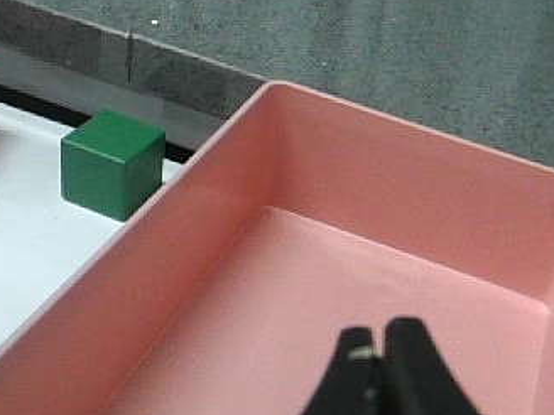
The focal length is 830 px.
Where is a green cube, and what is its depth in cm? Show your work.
Location: (114, 154)
Edges: (94, 209), (127, 117)
Size in the image = √((127 − 94)² + (209 − 117)²) = 98 px
Actual size ≈ 6.7 cm
Depth = focal length × actual size / size in the image = 830 × 6.7 / 98 = 56.7 cm
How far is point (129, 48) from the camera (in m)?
0.59
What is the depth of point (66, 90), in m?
0.63
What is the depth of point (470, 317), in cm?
54.7
